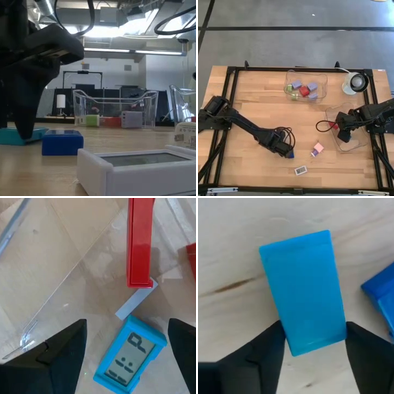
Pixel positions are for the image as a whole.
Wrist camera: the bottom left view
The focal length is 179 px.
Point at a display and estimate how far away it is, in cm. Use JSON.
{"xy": [130, 355], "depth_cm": 14.1}
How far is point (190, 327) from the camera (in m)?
0.09
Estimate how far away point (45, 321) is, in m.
0.17
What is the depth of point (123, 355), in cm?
14.2
